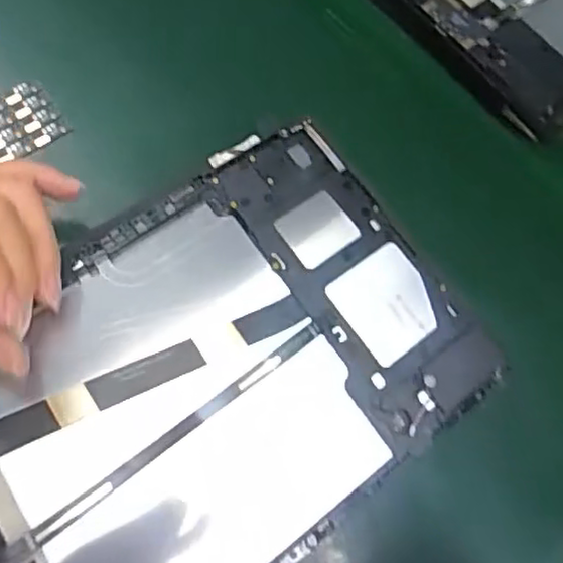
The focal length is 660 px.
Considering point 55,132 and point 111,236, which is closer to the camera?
point 111,236

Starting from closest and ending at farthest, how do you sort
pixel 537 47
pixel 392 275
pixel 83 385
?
1. pixel 83 385
2. pixel 392 275
3. pixel 537 47

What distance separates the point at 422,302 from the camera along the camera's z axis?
0.30 meters

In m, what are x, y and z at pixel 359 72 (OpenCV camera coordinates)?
(0.046, -0.124, 0.378)

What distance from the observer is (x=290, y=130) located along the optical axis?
1.026ft

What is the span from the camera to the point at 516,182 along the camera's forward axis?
368 millimetres

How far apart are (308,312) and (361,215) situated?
0.05m

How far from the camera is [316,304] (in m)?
0.29

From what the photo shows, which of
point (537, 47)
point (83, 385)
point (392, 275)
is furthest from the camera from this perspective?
point (537, 47)

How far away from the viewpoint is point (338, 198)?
309mm

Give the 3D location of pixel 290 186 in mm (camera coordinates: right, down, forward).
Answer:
(4, -45, 306)

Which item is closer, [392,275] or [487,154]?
[392,275]

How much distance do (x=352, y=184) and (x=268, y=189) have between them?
4.0 centimetres

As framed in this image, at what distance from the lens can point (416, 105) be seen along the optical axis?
378 mm

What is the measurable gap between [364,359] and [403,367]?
0.02m

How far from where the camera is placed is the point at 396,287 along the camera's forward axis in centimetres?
30.0

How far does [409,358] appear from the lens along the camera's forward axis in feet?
0.96

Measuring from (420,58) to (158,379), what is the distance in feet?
0.77

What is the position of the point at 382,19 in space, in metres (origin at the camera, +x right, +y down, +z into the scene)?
(0.061, -0.157, 0.379)

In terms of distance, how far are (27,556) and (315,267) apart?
0.510 feet

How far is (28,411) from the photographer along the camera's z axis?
0.873 ft

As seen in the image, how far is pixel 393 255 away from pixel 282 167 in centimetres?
6.5

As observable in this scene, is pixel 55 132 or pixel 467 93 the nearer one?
pixel 55 132
